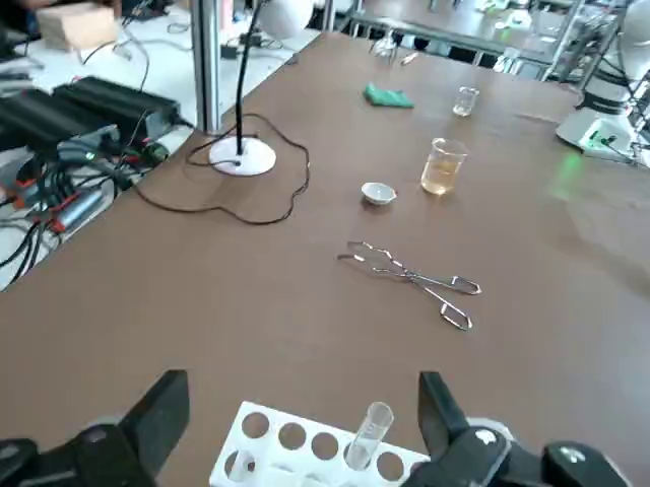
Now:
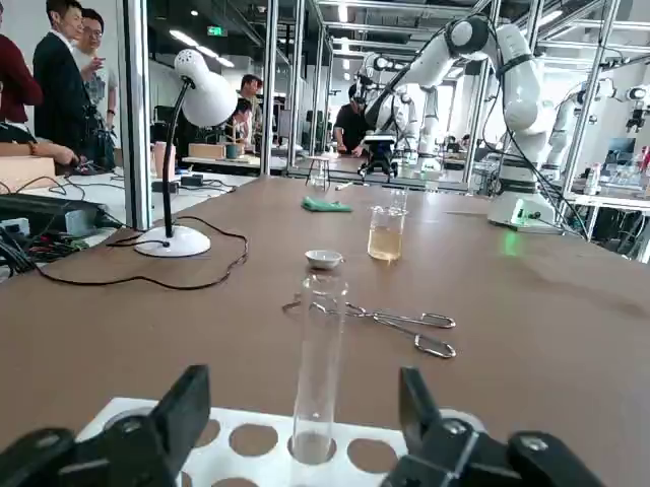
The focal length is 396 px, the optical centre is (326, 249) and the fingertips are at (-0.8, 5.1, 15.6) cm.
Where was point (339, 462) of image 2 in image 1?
[372, 469]
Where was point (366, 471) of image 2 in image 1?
[386, 479]
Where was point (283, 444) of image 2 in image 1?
[340, 451]
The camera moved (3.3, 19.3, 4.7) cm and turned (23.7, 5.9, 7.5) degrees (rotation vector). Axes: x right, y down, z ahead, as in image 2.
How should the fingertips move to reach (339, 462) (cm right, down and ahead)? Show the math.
In image 1: (372, 469)
Lens distortion: small
Without the rotation = (372, 469) rotated by (-23.7, -5.9, -7.5) degrees = (395, 752)
Disparity in y = 752 - 462 = 290 px
Pixels from centre = 752 - 249 = 503 px
Depth = (focal length * move down - pixels from centre * move ahead) / disparity = (396 * 19.3 - 503 * 4.7) / 290 = (7642.8 - 2364.1) / 290 = 5278.7 / 290 = 18.2 cm
Right of the camera = (x - centre x) * depth / focal length = (339 - 326) * 18.2 / 396 = 0.6 cm
Down from the camera = (y - centre y) * depth / focal length = (462 - 249) * 18.2 / 396 = 9.8 cm
From the fingertips = (right, down, depth) - fingertips = (0.6, 9.8, 18.2) - (-0.8, 5.1, 15.6) = (1.4, 4.7, 2.6) cm
Between the fingers? no
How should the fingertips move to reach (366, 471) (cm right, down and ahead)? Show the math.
In image 1: (386, 479)
Lens distortion: small
Without the rotation = (386, 479) rotated by (-23.7, -5.9, -7.5) degrees = (418, 767)
Disparity in y = 767 - 471 = 296 px
Pixels from centre = 767 - 249 = 518 px
Depth = (focal length * move down - pixels from centre * move ahead) / disparity = (396 * 19.3 - 518 * 4.7) / 296 = (7642.8 - 2434.6) / 296 = 5208.2 / 296 = 17.6 cm
Right of the camera = (x - centre x) * depth / focal length = (366 - 326) * 17.6 / 396 = 1.8 cm
Down from the camera = (y - centre y) * depth / focal length = (471 - 249) * 17.6 / 396 = 9.9 cm
From the fingertips = (right, down, depth) - fingertips = (1.8, 9.9, 17.6) - (-0.8, 5.1, 15.6) = (2.6, 4.8, 2.0) cm
Between the fingers? no
